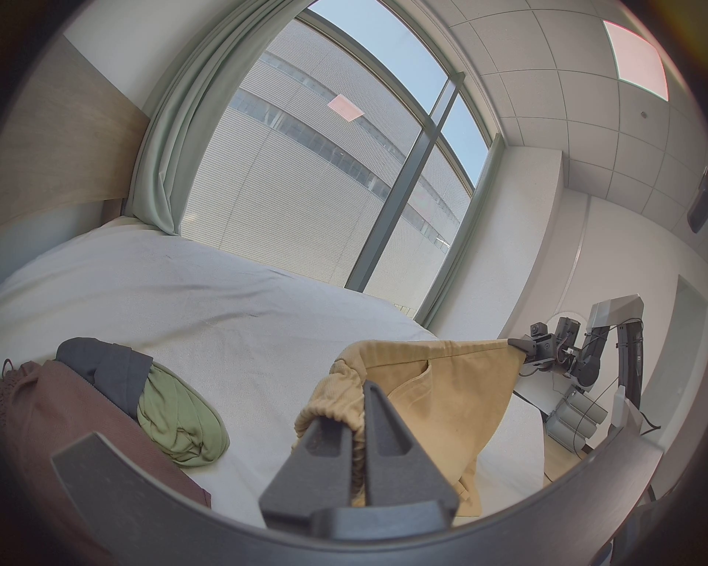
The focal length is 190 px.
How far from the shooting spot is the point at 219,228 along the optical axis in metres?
0.926

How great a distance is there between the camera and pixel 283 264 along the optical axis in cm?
125.5

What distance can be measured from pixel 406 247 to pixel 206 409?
1745 mm

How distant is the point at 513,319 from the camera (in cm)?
175.1

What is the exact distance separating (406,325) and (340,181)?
108.5 cm

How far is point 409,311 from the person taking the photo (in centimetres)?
210.5

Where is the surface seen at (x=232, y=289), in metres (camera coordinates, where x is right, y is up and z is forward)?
(-0.406, -0.019, 0.576)

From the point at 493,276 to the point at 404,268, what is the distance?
0.980 meters

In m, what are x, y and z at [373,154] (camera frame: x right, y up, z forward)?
(0.153, 0.979, 1.278)

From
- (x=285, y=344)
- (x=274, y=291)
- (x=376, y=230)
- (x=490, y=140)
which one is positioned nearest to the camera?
(x=285, y=344)

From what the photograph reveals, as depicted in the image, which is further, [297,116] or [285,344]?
[297,116]

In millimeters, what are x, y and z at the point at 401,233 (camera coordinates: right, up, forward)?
(417, 435, 1610)

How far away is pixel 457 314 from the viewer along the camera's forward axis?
6.309ft

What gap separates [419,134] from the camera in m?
1.407

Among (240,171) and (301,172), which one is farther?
(301,172)

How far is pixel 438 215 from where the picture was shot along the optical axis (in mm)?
1800

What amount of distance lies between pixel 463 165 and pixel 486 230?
2.562 ft

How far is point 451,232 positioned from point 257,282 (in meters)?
2.079

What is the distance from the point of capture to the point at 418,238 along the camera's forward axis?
5.772ft

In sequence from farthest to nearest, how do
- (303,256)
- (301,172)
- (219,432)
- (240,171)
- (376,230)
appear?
(376,230)
(303,256)
(301,172)
(240,171)
(219,432)

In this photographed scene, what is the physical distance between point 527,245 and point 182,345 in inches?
99.09

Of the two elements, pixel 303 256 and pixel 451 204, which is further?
pixel 451 204

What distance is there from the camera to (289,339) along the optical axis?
492 millimetres
